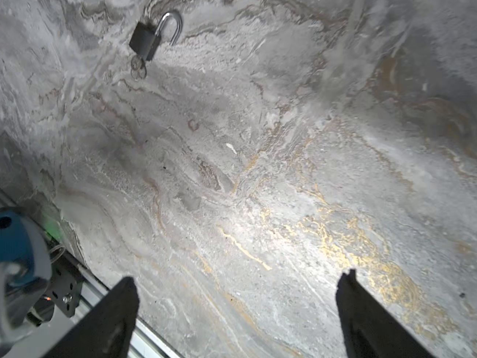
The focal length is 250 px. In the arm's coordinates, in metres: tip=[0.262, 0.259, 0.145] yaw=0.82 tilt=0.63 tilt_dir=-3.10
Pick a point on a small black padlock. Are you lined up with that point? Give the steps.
Small black padlock: pixel (144, 38)
Spot straight below the gripper: (306, 206)
Offset right in the image ≈ -0.172 m
Offset up in the image ≈ 0.161 m
Image right, in the arm's axes = (cos(yaw), sin(yaw)) = (cos(0.82), sin(0.82)) = (0.682, 0.731)
Image up, in the arm's axes = (-sin(yaw), cos(yaw)) = (-0.731, 0.682)
Move = offset right × image right + offset up × image up = -0.172 × (0.682, 0.731) + 0.161 × (-0.731, 0.682) = (-0.235, -0.016) m
Goal = tip + move = (0.262, 0.259) + (-0.235, -0.016) = (0.027, 0.243) m
Length of the move = √((-0.235)² + (-0.016)²) = 0.236 m
Lined up (within 0.02 m)? 0.236 ≥ 0.02, so no
